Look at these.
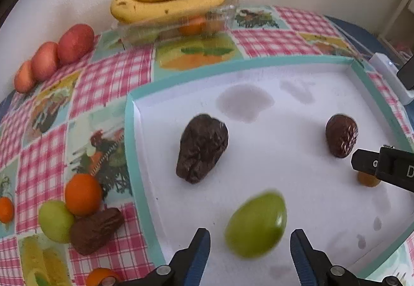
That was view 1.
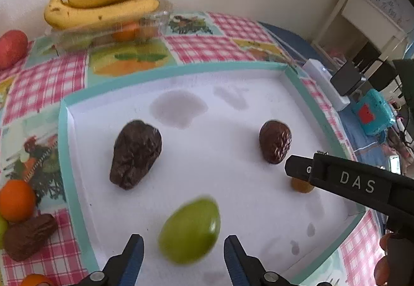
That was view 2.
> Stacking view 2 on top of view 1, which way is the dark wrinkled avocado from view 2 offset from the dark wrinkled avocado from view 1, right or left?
left
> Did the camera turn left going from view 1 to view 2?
no
